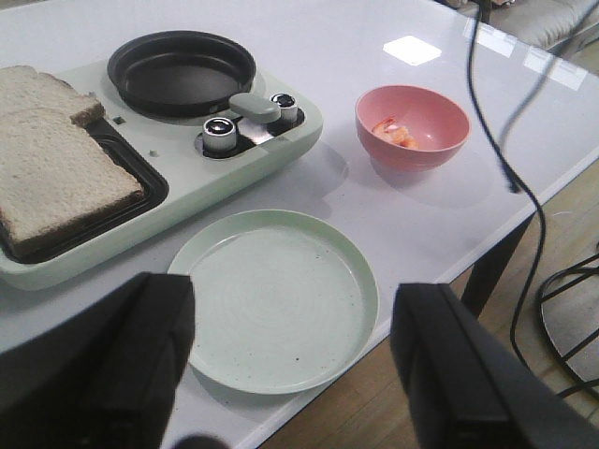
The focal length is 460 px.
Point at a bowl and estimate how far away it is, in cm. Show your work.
Position in the image: (433, 119)
Edges: (357, 128), (470, 128)
Size in the image = 470 − 357 = 113 px
True size ≈ 13.3 cm
Distance from the camera = focal length × true size ÷ size in the image = 460 × 13.3 ÷ 113 = 54.1 cm
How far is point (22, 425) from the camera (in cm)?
6.3
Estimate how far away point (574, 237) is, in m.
1.575
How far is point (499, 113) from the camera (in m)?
0.663
